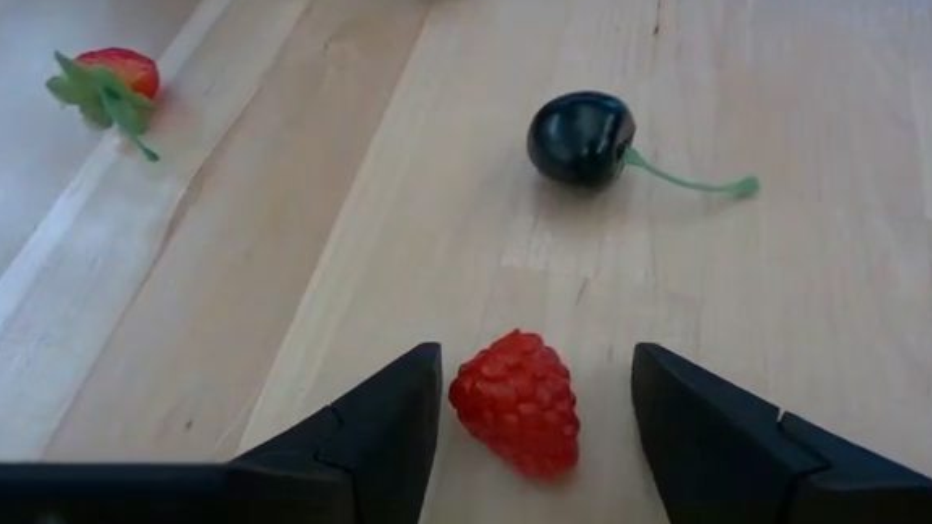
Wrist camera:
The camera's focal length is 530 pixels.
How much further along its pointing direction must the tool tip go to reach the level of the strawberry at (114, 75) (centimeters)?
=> Approximately 6.9 centimeters.
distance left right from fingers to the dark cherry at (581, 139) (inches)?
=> Maybe 0.4 inches to the right.
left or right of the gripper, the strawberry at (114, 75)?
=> From what I can see, left.
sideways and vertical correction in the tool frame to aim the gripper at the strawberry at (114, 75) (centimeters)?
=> It's 12.3 centimeters to the left and 6.0 centimeters up.
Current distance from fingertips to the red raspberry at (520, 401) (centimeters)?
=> 1.4 centimeters away.
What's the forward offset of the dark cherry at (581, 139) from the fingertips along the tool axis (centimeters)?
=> Roughly 2.5 centimeters ahead of the tips.
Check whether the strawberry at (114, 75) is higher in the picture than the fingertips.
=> Yes.
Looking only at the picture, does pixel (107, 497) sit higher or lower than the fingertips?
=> Pixel (107, 497) is lower in the picture.
